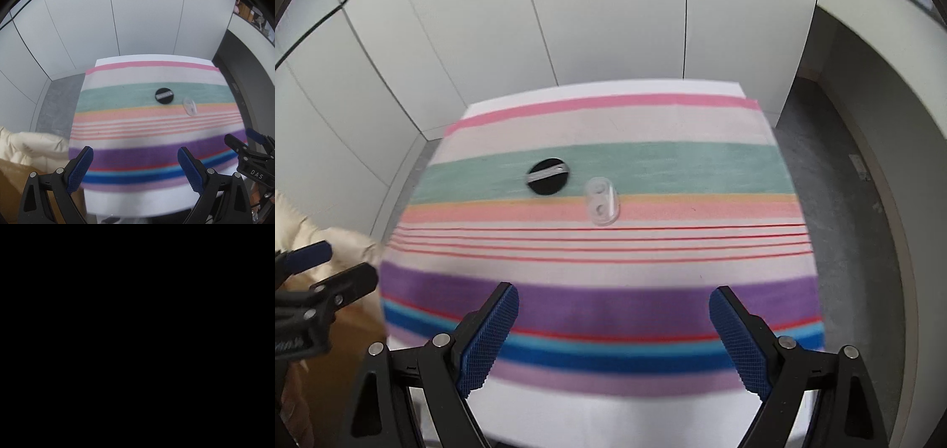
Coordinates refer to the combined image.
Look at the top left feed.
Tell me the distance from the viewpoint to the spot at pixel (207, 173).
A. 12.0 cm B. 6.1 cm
B
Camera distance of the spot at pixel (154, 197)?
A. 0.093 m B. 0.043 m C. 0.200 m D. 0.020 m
C
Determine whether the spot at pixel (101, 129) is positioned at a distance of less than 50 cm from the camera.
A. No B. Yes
B
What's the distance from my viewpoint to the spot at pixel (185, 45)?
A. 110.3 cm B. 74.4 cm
B
